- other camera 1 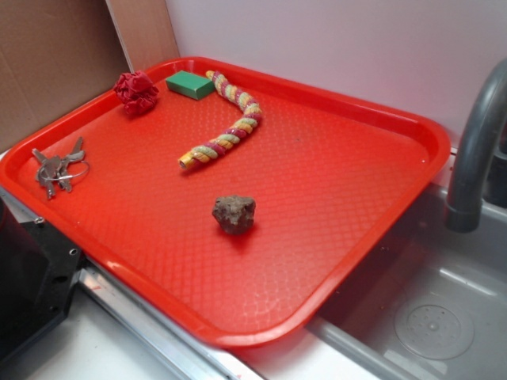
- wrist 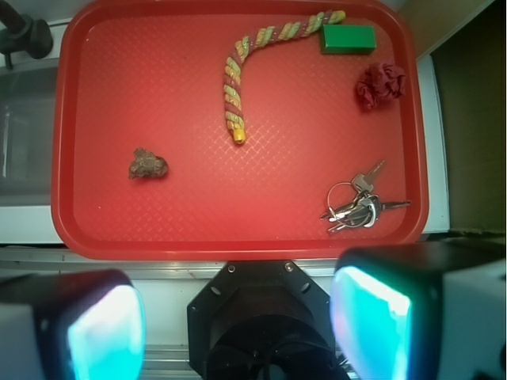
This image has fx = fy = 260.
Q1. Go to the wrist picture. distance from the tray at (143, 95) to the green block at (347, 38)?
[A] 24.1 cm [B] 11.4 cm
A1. [A]

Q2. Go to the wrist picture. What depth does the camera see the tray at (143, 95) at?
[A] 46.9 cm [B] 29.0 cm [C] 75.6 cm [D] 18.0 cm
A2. [B]

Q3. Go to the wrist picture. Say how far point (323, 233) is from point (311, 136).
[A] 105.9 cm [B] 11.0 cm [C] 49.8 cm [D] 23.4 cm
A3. [B]

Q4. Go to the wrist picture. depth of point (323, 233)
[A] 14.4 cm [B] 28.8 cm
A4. [B]

